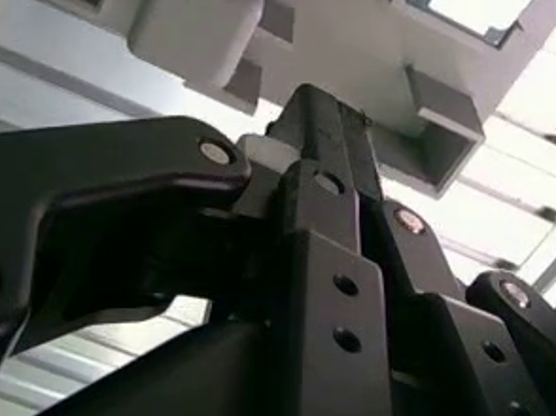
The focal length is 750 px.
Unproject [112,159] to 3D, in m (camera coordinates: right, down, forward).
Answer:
(-0.022, -0.006, 0.098)

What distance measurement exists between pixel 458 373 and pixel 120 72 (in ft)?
0.973

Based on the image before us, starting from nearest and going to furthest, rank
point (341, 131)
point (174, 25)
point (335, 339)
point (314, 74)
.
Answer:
point (335, 339) → point (341, 131) → point (174, 25) → point (314, 74)

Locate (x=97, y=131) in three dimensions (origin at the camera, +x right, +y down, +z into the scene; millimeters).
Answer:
(-25, -11, 103)

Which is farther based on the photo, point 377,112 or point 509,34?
point 377,112

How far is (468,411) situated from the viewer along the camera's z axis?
0.279 ft

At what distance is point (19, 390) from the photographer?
486mm

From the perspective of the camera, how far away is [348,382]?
0.078 metres

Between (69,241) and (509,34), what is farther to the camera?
(509,34)

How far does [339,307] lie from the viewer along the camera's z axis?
8.9cm

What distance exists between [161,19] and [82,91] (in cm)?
18.7

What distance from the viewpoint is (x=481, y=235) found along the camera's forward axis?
406 millimetres

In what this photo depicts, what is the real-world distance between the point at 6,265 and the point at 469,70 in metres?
0.302

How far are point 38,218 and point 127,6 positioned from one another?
10.58 inches

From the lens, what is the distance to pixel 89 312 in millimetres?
103

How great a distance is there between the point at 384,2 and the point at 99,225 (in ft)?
0.848

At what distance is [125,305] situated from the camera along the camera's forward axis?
0.106m

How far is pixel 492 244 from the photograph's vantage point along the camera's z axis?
0.409 metres

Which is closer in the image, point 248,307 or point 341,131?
point 248,307

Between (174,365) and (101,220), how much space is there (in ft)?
0.082

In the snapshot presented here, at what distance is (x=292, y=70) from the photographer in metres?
0.347

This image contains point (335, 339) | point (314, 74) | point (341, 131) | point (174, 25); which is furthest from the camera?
point (314, 74)

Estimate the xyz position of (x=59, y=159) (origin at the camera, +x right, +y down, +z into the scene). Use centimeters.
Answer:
(-2.7, -0.6, 9.3)
